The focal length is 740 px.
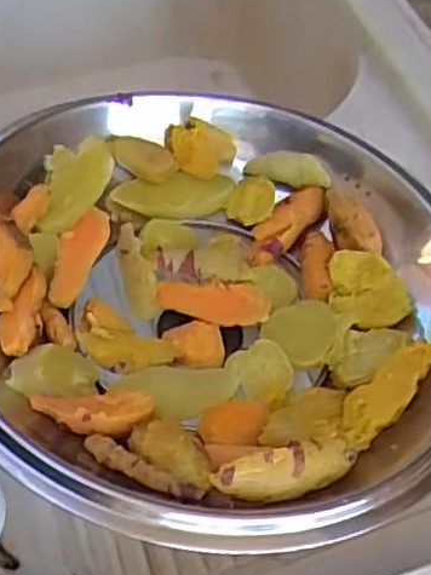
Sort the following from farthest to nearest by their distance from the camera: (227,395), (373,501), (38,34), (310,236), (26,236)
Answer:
1. (38,34)
2. (310,236)
3. (26,236)
4. (227,395)
5. (373,501)

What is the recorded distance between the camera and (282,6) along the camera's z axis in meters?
0.831

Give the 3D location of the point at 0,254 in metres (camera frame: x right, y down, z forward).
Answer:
(-0.121, -0.017, 0.414)

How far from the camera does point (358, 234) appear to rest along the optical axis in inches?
18.81

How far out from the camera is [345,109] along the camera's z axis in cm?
58.7

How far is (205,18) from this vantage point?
869 mm

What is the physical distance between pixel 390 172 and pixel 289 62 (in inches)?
17.18

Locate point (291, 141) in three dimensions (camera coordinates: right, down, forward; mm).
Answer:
(50, -95, 513)

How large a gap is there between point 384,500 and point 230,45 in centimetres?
66.9

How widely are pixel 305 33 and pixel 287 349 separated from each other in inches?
20.20

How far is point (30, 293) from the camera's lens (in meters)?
0.412

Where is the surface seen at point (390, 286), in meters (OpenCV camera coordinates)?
(0.108, 0.001, 0.467)

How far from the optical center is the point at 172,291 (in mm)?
462

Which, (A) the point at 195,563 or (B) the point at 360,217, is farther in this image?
(B) the point at 360,217

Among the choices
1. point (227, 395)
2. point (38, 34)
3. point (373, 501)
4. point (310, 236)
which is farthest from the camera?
point (38, 34)

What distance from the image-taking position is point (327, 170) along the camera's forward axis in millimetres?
510

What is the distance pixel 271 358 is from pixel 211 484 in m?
0.115

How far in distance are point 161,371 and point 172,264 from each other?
0.079m

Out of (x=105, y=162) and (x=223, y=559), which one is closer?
(x=223, y=559)

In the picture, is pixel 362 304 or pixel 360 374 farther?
pixel 362 304

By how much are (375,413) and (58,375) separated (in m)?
0.169

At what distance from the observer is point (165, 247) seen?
472 millimetres

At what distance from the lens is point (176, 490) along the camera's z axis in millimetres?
337
